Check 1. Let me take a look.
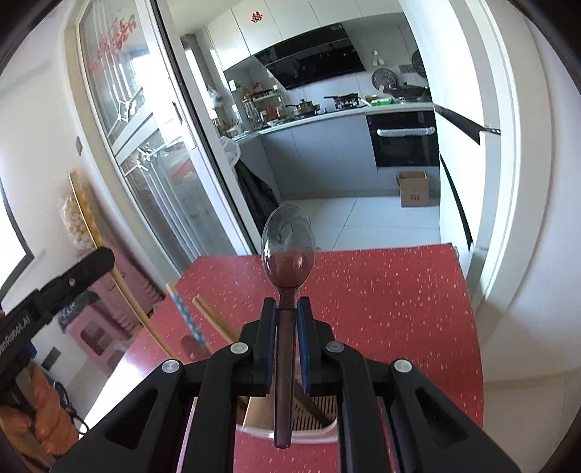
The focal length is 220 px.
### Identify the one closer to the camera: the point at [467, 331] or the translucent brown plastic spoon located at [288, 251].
Pretty sure it's the translucent brown plastic spoon located at [288, 251].

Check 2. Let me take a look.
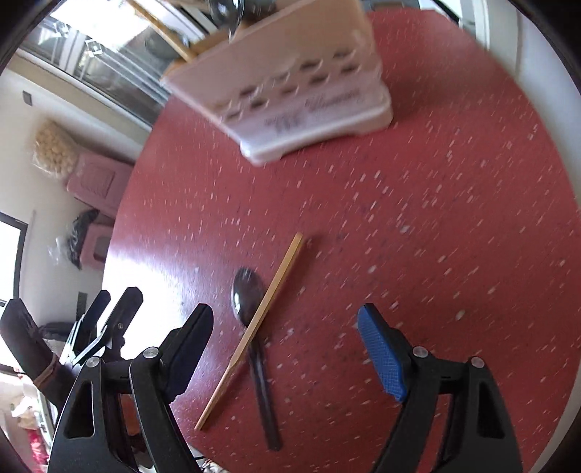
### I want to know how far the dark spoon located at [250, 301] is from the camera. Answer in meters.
0.180m or so.

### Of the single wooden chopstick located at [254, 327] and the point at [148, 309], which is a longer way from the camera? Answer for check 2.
The point at [148, 309], by depth.

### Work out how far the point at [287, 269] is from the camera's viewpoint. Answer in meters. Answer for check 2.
Its depth is about 0.170m.

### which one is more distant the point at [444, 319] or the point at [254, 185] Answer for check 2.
Probably the point at [254, 185].

